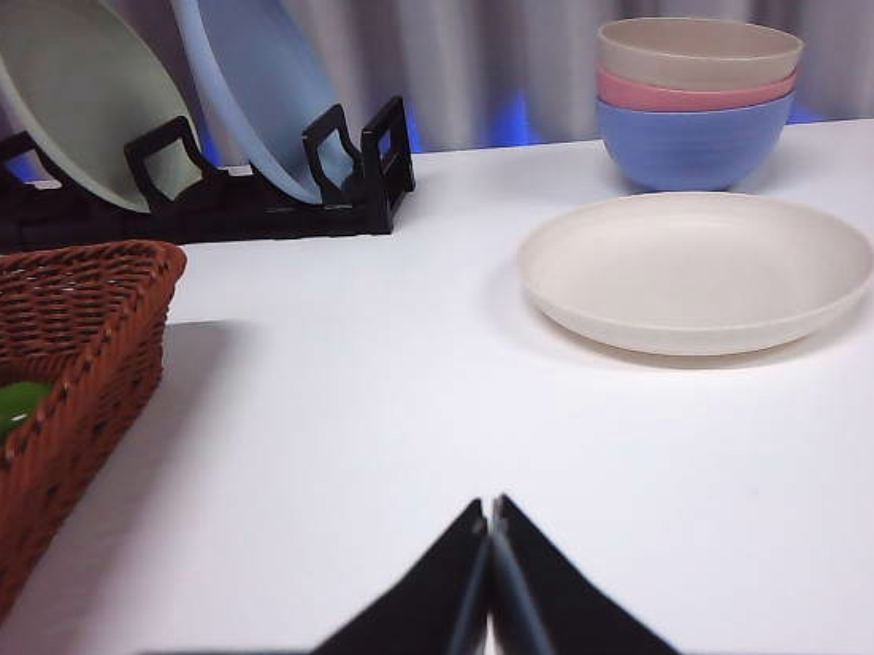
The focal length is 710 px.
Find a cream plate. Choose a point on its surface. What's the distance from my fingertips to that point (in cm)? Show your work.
Where the fingertips would meet: pixel (497, 550), depth ~ 12.3 cm
Cream plate: pixel (698, 271), depth ~ 44.0 cm
Forward = object depth - fingertip depth = 44.0 - 12.3 = 31.7 cm
Right of the fingertips ~ 12.6 cm
Down from the fingertips ~ -9.5 cm
Total distance = sqrt(forward**2 + right**2 + down**2) = sqrt(31.7**2 + 12.6**2 + (-9.5)**2) = 35.4 cm
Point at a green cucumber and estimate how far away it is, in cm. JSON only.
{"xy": [2, 414], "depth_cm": 29.9}
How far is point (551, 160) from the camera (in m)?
0.682
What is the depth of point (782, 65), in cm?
48.6
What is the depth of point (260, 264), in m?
0.527
